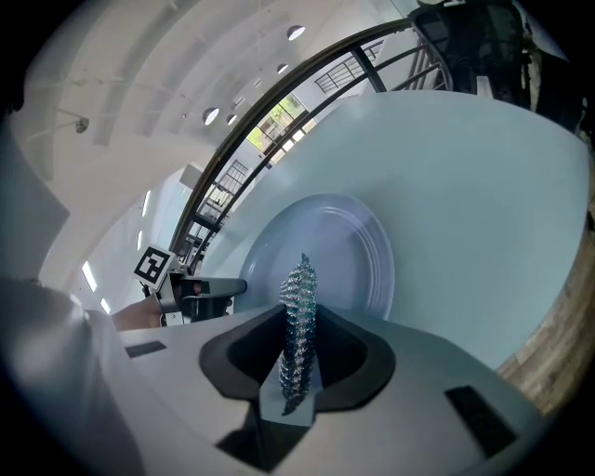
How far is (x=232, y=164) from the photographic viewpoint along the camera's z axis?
545.4 centimetres

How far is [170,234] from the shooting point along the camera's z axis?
4566 millimetres

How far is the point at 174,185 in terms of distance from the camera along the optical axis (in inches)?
156.12

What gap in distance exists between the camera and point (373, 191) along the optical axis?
18.8cm

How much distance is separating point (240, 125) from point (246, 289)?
76.5cm

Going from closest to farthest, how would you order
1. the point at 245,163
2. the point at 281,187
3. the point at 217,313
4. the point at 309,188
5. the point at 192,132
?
the point at 217,313, the point at 309,188, the point at 281,187, the point at 192,132, the point at 245,163

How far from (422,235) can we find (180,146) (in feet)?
19.072

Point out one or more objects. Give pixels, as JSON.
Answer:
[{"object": "metal mesh scrubber", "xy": [299, 308]}]

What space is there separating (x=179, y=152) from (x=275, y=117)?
4260 millimetres

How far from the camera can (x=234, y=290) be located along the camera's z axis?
0.227 m

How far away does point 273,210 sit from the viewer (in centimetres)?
39.9

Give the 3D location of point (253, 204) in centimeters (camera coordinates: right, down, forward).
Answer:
(-20.0, -13.9, 57.9)

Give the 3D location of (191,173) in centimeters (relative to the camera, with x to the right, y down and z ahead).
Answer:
(-387.0, -224.5, 401.3)

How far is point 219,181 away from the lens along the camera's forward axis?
422.4 cm

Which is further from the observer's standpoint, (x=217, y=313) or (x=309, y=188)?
(x=309, y=188)

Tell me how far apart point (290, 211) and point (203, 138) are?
6501mm

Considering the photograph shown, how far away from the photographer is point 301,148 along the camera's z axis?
0.510 m

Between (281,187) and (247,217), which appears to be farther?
(247,217)
